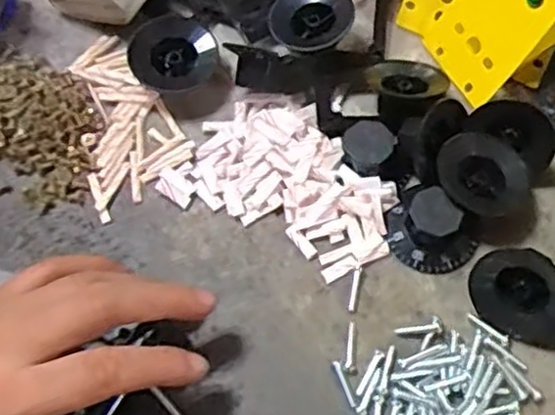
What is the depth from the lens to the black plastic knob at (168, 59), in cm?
40.9
